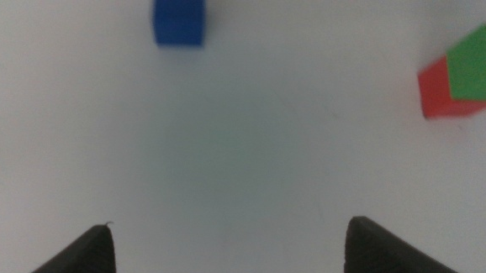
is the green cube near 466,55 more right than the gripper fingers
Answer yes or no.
Yes.
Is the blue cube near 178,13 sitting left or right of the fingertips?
Left.
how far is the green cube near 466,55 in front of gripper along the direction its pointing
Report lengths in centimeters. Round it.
~23 cm.
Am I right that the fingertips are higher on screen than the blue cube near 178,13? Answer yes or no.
No.
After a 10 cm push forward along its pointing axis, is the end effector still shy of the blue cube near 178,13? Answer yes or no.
Yes.
